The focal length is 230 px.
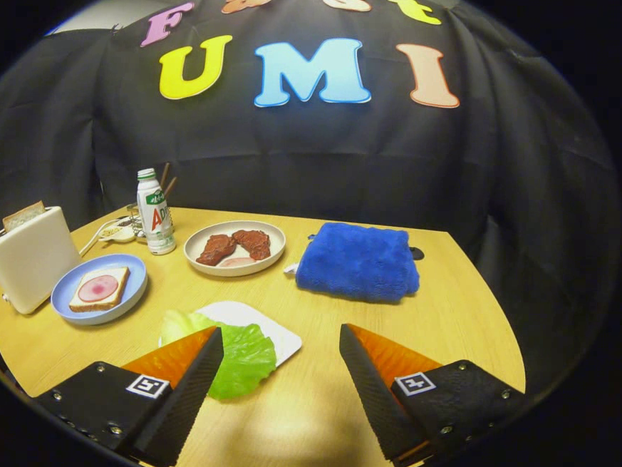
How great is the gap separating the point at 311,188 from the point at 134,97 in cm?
85.4

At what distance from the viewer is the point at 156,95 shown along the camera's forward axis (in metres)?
0.533

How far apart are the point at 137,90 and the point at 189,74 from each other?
0.977ft

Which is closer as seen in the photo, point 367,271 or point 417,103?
point 367,271

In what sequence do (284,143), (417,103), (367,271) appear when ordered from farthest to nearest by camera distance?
(284,143), (417,103), (367,271)

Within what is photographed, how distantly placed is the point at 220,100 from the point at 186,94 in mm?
150

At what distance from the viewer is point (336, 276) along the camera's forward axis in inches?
11.75

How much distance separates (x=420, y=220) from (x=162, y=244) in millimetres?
659

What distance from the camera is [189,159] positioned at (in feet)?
2.133

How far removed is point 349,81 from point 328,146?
220 mm

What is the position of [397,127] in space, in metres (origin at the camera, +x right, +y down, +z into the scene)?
(0.226, -0.301, 0.492)

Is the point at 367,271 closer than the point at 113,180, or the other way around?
the point at 367,271

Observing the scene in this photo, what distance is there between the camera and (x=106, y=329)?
0.603 feet

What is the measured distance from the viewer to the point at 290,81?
1.570ft

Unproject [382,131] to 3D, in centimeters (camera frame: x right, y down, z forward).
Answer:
(19.0, -29.6, 51.4)

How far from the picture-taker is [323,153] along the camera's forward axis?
1.899 feet

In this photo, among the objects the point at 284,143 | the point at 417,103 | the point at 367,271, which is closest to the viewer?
the point at 367,271

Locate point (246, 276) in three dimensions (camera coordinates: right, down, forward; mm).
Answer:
(-103, 81, 355)

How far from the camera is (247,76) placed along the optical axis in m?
0.481

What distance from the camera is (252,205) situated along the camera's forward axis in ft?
2.282

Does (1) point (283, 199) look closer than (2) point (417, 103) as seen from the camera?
No

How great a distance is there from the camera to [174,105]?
0.555 metres

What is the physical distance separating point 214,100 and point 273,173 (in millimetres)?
336
